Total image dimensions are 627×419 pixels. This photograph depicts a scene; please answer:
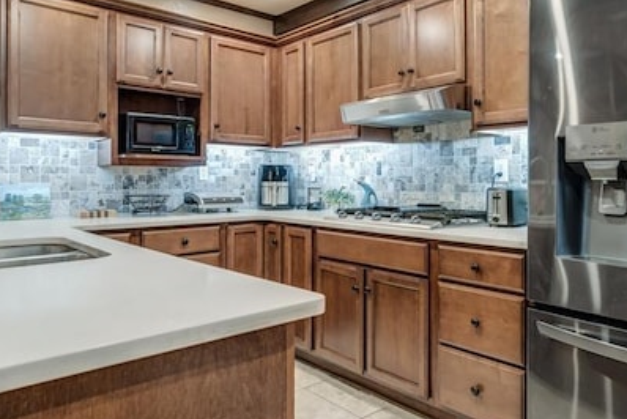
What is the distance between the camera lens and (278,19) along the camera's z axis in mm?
4041

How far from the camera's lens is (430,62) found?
270 cm

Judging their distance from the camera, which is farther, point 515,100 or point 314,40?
point 314,40

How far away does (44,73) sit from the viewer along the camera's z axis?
2.88 m

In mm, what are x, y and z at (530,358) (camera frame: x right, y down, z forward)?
(765, 525, 1717)

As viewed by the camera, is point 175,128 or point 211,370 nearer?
point 211,370

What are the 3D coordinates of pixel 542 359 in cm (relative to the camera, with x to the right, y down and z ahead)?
(79, 52, 167)

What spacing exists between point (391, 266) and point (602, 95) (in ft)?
4.21

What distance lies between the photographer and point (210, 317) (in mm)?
834

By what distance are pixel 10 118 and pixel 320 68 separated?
188cm

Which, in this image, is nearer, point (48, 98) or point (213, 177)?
point (48, 98)

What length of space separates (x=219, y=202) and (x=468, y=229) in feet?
6.60

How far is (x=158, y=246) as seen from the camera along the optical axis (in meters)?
2.93

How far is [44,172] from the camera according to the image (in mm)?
3160

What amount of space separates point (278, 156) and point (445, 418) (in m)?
2.52

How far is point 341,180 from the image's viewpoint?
12.1ft

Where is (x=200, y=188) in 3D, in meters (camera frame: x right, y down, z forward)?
(-0.84, -0.16, 3.81)

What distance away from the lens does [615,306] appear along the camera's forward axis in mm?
1470

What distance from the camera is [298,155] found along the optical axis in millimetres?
4089

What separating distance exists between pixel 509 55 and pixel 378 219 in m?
1.08

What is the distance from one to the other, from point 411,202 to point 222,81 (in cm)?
161

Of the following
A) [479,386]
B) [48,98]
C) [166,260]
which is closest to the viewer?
[166,260]

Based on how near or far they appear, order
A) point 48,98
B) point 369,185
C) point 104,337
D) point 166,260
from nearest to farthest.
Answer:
point 104,337 < point 166,260 < point 48,98 < point 369,185
